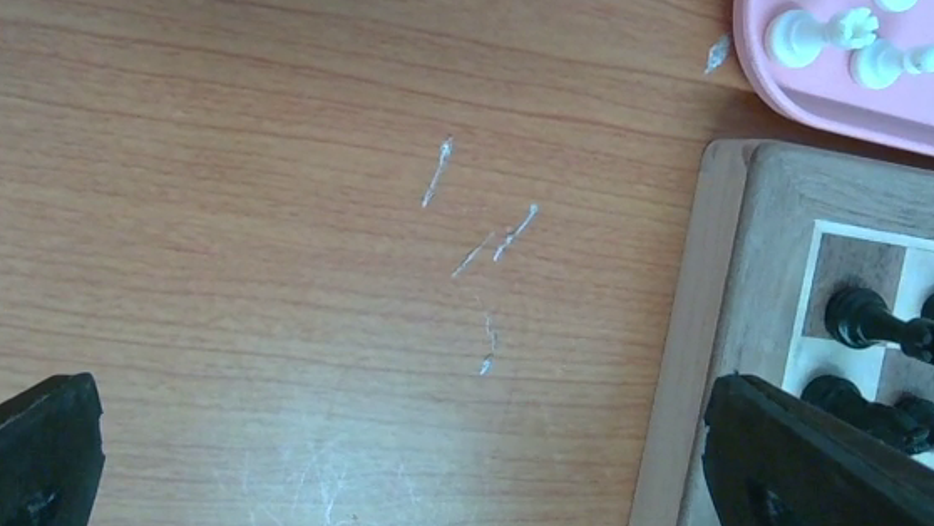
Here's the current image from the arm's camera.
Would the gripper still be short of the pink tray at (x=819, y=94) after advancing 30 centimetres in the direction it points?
No.
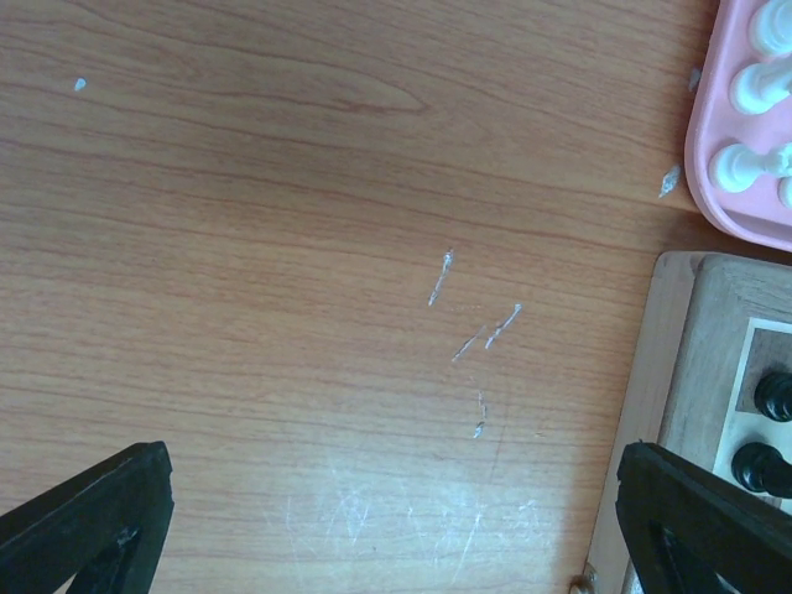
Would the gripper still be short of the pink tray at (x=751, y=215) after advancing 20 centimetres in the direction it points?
No.
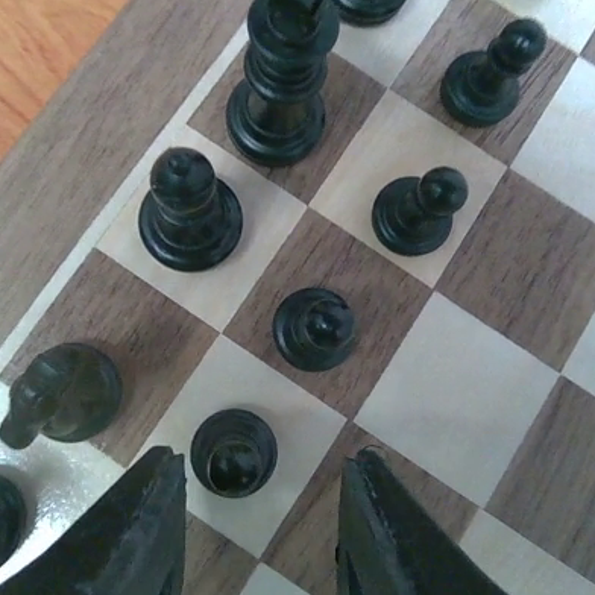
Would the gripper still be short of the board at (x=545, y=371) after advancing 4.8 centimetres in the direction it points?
No.
